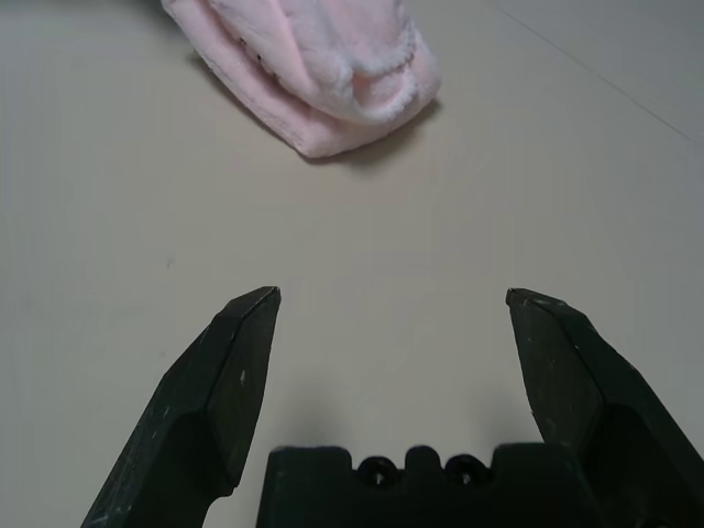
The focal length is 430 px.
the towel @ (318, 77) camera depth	241mm
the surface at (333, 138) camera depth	250mm
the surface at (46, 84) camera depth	242mm
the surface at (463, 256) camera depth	228mm
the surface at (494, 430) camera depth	175mm
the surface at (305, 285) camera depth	196mm
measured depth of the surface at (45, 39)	266mm
